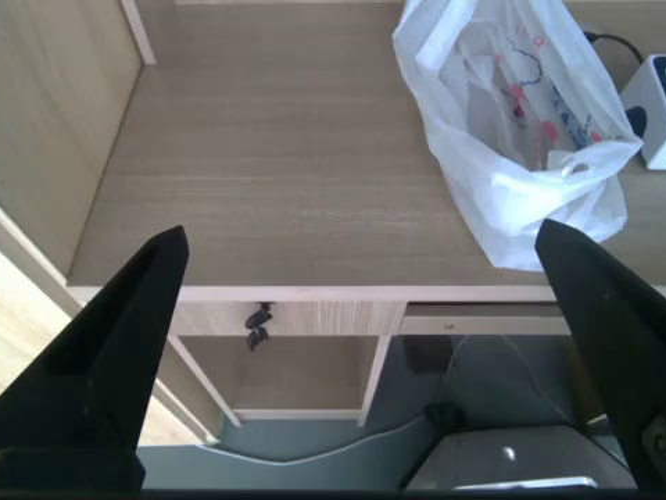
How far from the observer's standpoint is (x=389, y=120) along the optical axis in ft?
1.73

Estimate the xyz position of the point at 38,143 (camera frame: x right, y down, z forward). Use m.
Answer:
(-0.237, -0.085, 0.364)

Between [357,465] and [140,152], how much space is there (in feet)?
2.53

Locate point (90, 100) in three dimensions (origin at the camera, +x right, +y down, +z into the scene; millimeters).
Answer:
(-238, -146, 448)

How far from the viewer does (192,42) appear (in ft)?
2.00

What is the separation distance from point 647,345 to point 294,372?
91.1 centimetres

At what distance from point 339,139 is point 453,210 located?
0.482ft

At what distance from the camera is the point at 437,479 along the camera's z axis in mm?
945

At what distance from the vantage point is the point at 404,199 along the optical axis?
46.2 cm

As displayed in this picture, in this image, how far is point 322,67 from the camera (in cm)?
58.3

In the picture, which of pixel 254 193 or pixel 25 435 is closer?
pixel 25 435

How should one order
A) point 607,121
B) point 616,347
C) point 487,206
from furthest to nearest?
point 607,121, point 487,206, point 616,347

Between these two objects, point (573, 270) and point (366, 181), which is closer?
point (573, 270)

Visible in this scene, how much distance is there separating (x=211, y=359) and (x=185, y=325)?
0.28 meters

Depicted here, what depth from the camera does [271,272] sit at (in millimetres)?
410

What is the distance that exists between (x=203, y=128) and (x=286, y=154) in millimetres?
104

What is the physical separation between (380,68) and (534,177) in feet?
1.02

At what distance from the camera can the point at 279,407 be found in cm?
91.7

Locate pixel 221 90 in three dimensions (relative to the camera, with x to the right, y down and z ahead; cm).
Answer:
(-13.3, -19.0, 55.3)

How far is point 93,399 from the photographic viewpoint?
0.08 meters

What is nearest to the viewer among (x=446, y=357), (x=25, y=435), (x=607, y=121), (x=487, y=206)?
(x=25, y=435)

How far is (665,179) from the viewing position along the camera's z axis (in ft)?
1.61

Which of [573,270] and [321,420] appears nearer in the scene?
[573,270]
